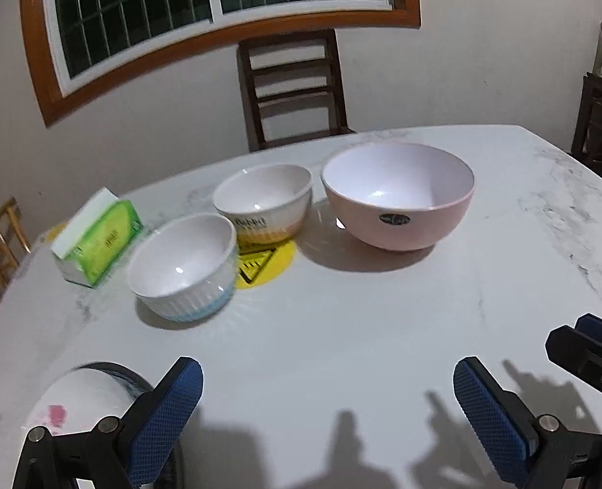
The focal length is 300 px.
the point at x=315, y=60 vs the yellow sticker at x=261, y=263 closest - The yellow sticker at x=261, y=263
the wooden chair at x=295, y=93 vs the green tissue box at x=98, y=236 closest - The green tissue box
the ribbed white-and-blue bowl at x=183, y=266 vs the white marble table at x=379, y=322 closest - The white marble table
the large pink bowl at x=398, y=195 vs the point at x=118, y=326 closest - The point at x=118, y=326
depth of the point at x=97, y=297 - 0.33 metres
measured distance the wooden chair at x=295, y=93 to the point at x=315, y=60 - 0.15 metres
